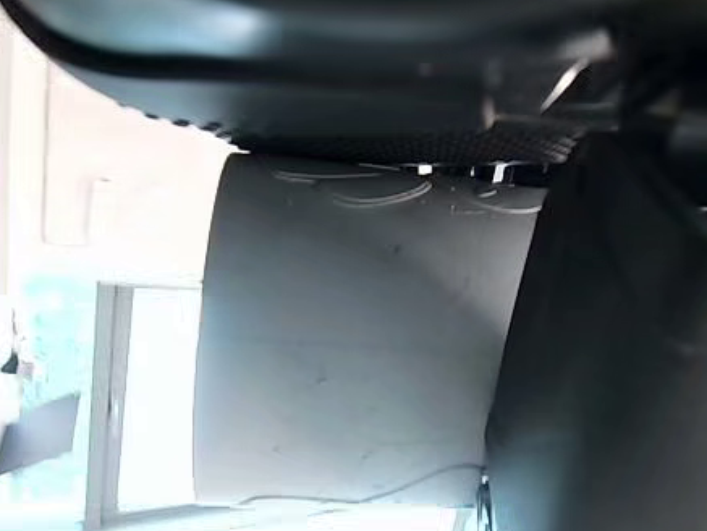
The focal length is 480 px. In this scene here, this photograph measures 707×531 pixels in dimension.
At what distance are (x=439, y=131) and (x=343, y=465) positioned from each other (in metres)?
0.054

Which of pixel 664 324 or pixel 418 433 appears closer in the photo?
pixel 664 324

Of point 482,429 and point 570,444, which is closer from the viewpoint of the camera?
point 570,444

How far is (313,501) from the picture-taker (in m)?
0.081

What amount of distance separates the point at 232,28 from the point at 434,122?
24 mm

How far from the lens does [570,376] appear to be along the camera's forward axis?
0.053 m

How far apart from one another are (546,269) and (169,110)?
5.4cm

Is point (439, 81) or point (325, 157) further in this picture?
point (325, 157)

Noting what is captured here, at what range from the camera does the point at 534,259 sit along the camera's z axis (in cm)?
6.0

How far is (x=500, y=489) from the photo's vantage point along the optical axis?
0.216ft

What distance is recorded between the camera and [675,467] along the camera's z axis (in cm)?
4.6

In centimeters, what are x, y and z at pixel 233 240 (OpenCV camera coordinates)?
(-1.9, -0.4, 7.9)

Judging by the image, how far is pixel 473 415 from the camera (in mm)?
74

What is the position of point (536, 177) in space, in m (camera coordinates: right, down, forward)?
(0.031, -0.015, 0.080)

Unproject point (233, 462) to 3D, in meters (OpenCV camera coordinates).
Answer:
(-0.020, 0.033, 0.082)

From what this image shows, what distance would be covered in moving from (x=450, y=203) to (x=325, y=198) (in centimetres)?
2.0

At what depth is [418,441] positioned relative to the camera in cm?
7.5

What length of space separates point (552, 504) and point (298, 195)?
5.8 centimetres

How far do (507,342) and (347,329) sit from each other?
0.025 metres

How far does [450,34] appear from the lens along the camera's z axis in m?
0.046

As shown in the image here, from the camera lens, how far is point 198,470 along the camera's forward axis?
86 mm
